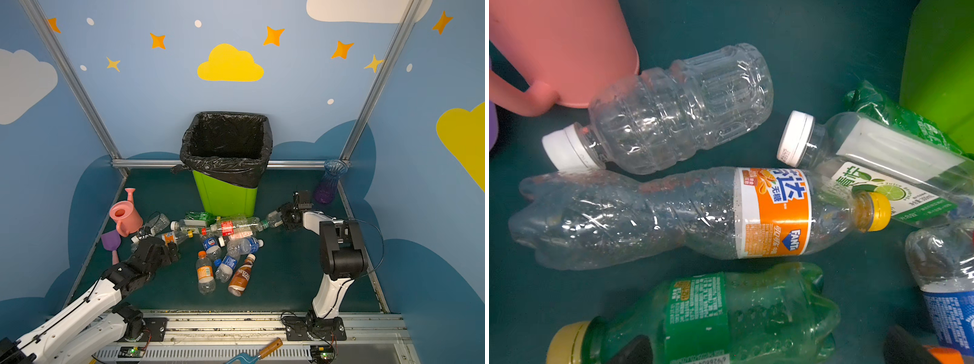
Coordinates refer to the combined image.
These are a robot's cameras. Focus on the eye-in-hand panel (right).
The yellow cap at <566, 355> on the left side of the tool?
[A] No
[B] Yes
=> [B]
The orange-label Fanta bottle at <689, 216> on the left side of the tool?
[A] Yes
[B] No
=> [A]
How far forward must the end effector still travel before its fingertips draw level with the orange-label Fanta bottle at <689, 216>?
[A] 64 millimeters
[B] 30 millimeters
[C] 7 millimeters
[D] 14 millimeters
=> [A]
